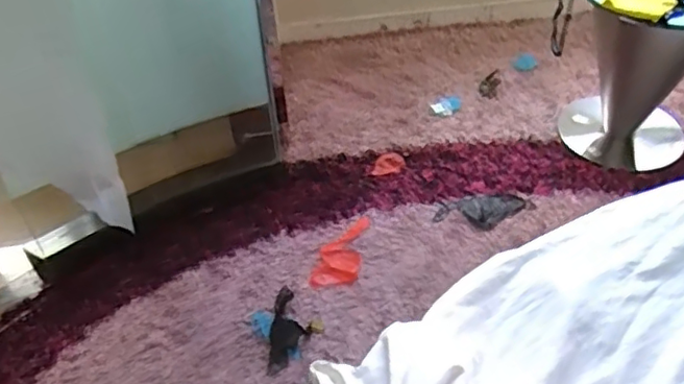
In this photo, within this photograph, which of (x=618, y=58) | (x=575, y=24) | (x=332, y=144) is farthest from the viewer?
(x=575, y=24)

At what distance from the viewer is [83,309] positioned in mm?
1594

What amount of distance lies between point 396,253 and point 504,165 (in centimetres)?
50.1

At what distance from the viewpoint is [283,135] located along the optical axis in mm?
2055

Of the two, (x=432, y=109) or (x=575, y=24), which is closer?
(x=432, y=109)

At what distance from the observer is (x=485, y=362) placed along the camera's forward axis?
0.858 meters

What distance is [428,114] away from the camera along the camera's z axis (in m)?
2.174

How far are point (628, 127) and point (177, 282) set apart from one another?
1.484 m

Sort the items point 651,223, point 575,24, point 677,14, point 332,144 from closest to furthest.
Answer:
point 651,223 < point 677,14 < point 332,144 < point 575,24

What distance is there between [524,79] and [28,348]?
184.5 centimetres

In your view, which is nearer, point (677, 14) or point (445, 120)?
point (677, 14)

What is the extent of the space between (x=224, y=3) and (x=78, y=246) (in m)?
0.772

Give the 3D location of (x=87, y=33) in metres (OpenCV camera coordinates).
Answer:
(-0.608, -0.377, 1.482)

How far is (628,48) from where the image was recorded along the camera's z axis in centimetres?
178.9

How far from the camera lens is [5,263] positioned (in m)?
1.779

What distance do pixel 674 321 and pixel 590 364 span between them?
0.484 feet

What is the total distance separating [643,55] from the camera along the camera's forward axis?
177.9 cm

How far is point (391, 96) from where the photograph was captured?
2.274 meters

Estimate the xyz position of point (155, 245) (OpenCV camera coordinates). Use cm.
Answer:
(-52.3, 15.1, 174.6)

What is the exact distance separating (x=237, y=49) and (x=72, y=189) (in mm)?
578

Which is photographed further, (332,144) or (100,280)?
(332,144)

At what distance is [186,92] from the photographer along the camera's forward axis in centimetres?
170.8

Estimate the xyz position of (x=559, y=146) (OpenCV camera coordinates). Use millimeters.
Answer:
(708, -148, 2023)
